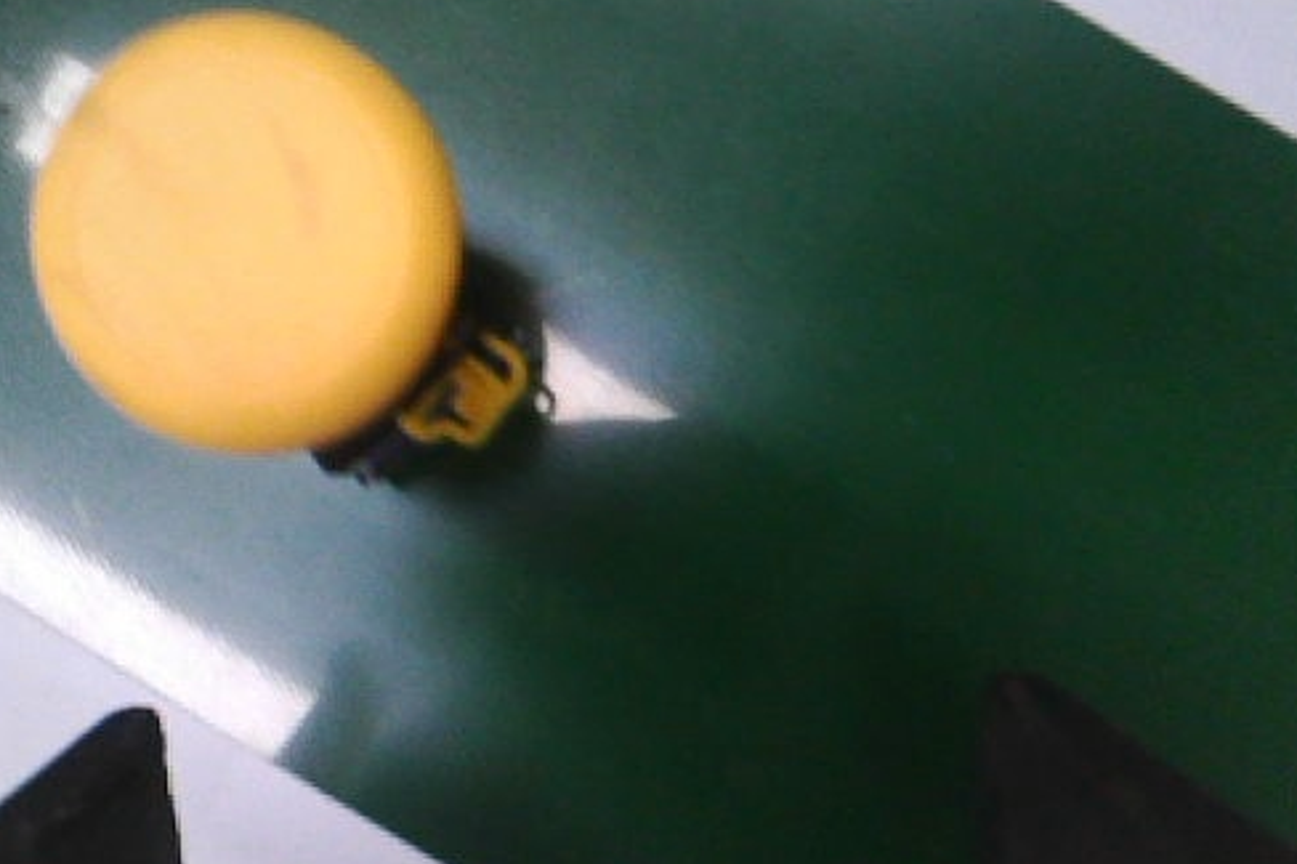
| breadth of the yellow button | 39 millimeters. |
